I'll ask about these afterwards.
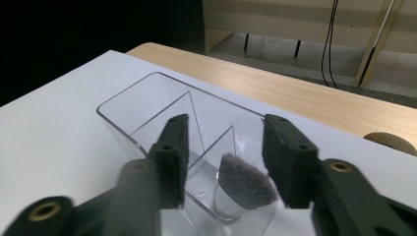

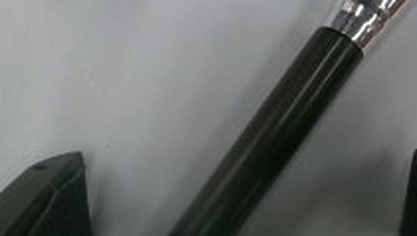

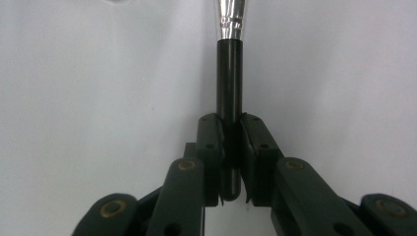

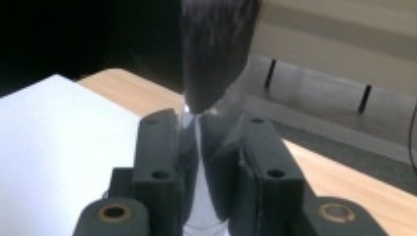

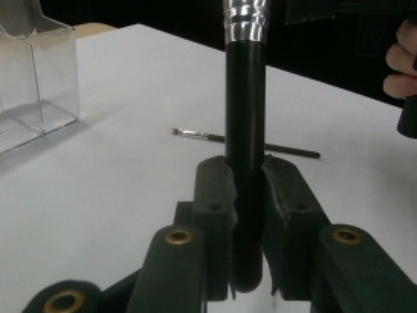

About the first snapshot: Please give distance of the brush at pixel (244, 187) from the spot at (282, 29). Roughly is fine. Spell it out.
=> One thousand four hundred thirty-four millimetres
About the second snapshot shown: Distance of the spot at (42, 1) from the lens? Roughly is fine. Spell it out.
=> Ninety-eight millimetres
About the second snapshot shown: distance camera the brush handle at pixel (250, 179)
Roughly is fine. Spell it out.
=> Eighty-nine millimetres
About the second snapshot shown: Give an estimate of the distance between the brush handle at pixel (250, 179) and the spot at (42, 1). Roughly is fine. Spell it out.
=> Sixty-one millimetres
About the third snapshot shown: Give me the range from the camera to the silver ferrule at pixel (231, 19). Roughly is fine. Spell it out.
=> Eighty-five millimetres
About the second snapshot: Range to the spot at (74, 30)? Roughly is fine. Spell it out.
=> Ninety-eight millimetres
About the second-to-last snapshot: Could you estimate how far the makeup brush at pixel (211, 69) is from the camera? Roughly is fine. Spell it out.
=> Seventy-five millimetres
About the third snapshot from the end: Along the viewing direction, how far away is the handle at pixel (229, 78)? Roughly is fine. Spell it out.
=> Eighty-one millimetres
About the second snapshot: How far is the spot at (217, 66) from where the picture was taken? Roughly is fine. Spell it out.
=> Ninety-nine millimetres
